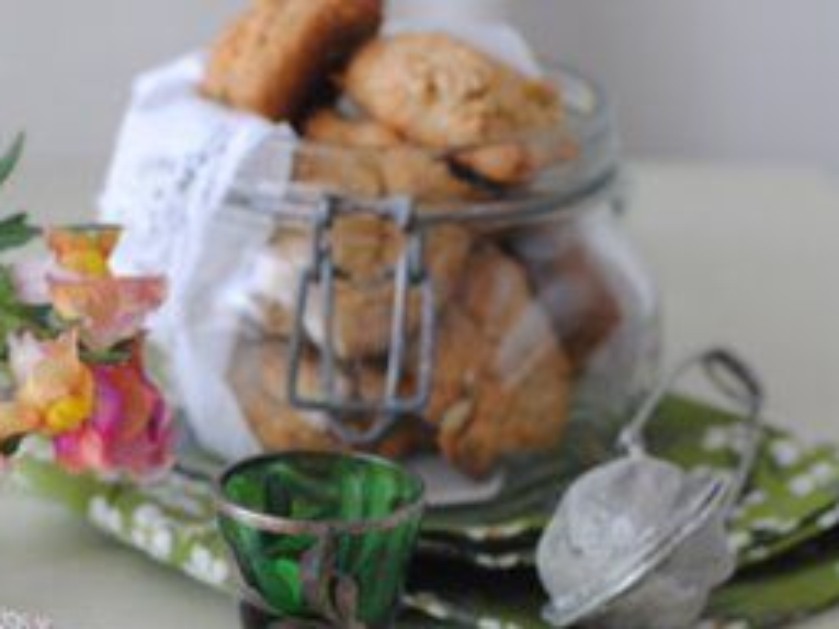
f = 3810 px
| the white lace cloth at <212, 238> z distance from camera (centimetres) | 103.3 |
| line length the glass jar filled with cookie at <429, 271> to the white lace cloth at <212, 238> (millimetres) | 61 |
